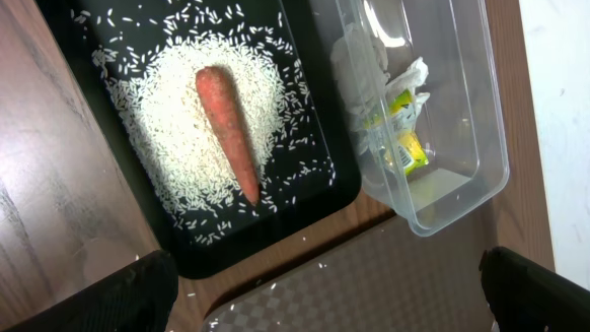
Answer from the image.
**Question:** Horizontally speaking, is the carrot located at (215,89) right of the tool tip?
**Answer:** No.

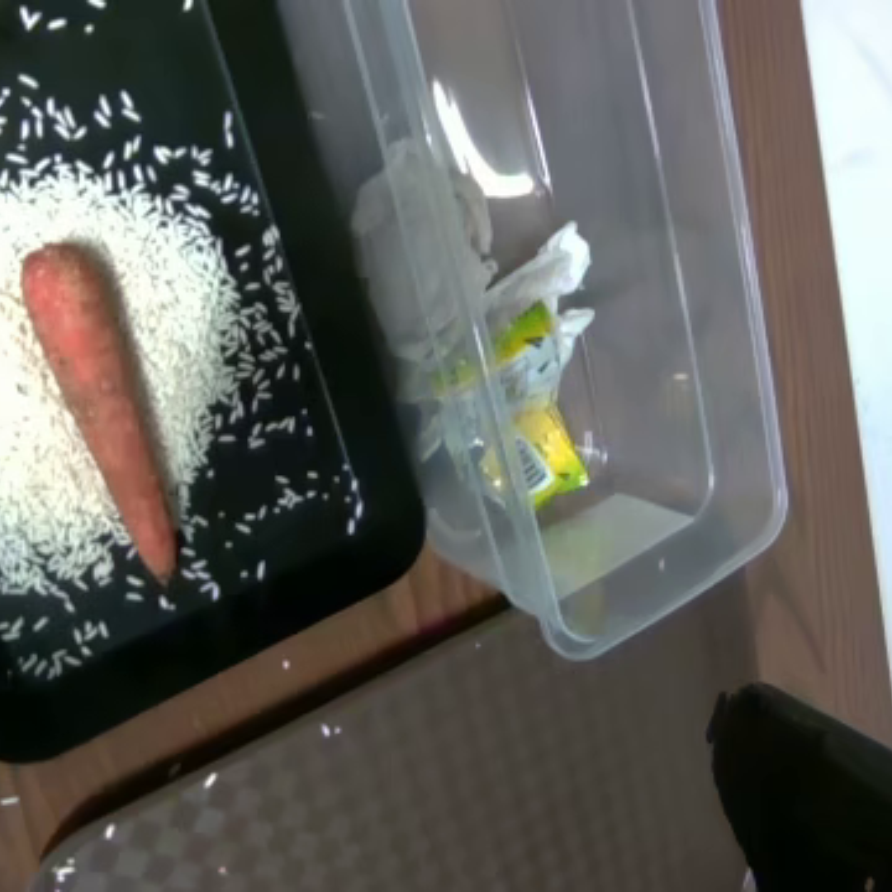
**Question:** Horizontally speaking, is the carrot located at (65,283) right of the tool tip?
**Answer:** No.

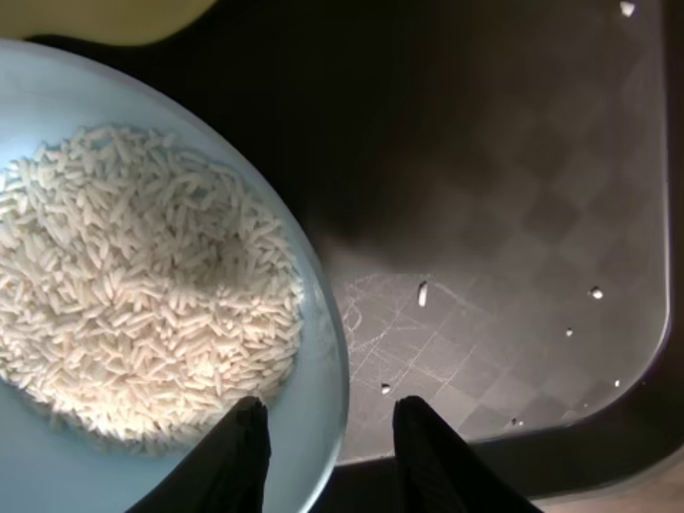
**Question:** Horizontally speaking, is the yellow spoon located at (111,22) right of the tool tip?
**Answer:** No.

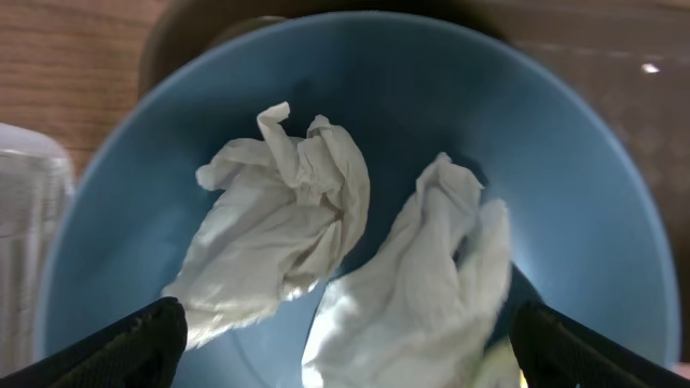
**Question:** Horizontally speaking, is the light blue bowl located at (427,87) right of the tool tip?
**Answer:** Yes.

